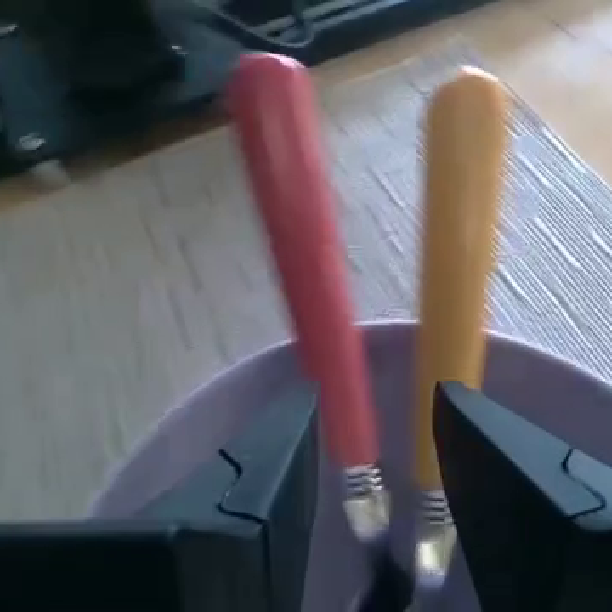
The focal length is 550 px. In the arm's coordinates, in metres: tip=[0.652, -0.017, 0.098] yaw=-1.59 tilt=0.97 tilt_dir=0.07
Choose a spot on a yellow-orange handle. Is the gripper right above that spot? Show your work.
Yellow-orange handle: pixel (466, 141)
Spot straight below the gripper: (383, 449)
Gap right in the image ≈ 0.020 m
Gap up in the image ≈ 0.043 m
Image right, in the arm's axes = (cos(yaw), sin(yaw)) = (cos(-1.59), sin(-1.59)) = (-0.019, -1.000)
Image up, in the arm's axes = (-sin(yaw), cos(yaw)) = (1.000, -0.019)
Move = gap right × image right + gap up × image up = 0.020 × (-0.019, -1.000) + 0.043 × (1.000, -0.019) = (0.043, -0.021) m
New position = tip + move = (0.652, -0.017) + (0.043, -0.021) = (0.695, -0.038) m
Length of the move = √(0.043² + (-0.021)²) = 0.048 m
Lined up (within 0.02 m)? 0.048 ≥ 0.02, so no
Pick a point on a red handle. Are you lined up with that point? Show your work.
Red handle: pixel (274, 109)
Spot straight below the gripper: (383, 449)
Gap right in the image ≈ -0.018 m
Gap up in the image ≈ 0.054 m
Image right, in the arm's axes = (cos(yaw), sin(yaw)) = (cos(-1.59), sin(-1.59)) = (-0.019, -1.000)
Image up, in the arm's axes = (-sin(yaw), cos(yaw)) = (1.000, -0.019)
Move = gap right × image right + gap up × image up = -0.018 × (-0.019, -1.000) + 0.054 × (1.000, -0.019) = (0.054, 0.017) m
New position = tip + move = (0.652, -0.017) + (0.054, 0.017) = (0.706, 0.000) m
Length of the move = √(0.054² + 0.017²) = 0.057 m
Lined up (within 0.02 m)? 0.057 ≥ 0.02, so no
